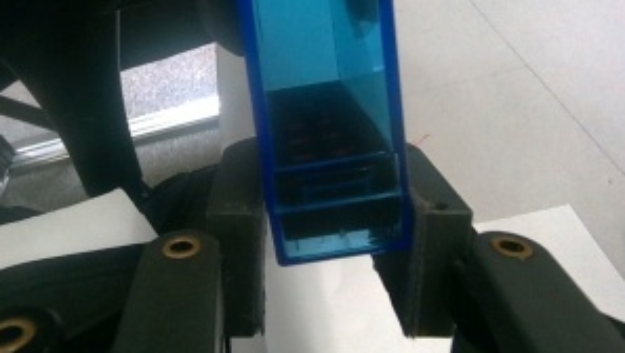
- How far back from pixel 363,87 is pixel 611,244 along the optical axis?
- roughly 5.1 in
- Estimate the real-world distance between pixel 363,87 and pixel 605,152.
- roughly 8.3 in
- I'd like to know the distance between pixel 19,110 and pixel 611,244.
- roughly 52.3 in
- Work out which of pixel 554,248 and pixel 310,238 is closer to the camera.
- pixel 310,238
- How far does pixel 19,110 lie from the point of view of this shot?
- roughly 45.4 in
